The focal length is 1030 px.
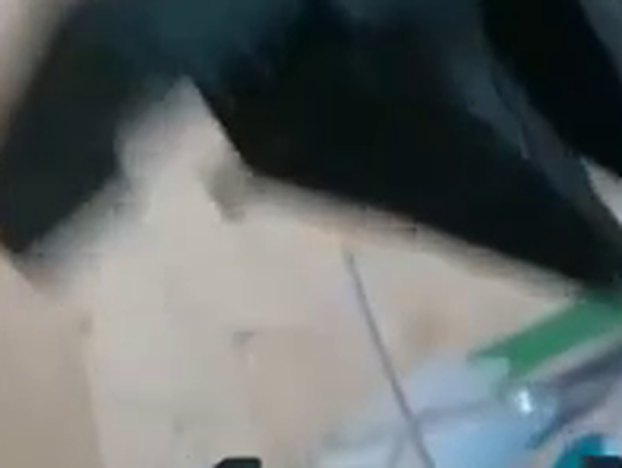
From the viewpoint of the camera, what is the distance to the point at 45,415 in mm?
289

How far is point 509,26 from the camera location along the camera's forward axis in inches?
8.30

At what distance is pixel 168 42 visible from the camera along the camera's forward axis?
118 mm

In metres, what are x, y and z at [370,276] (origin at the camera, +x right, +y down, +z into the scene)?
(0.021, 0.016, 0.364)

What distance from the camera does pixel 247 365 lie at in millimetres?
319

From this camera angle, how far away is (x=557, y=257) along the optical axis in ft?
0.60

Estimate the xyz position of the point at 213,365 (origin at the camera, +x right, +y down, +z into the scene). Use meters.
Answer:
(-0.031, 0.041, 0.317)

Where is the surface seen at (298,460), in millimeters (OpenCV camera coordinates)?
(-4, 66, 293)

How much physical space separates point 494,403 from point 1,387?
0.15m

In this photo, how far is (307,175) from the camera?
17.9cm

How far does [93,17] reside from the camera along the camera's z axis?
118mm

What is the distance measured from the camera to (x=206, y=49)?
0.12 metres

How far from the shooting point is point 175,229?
36.5cm
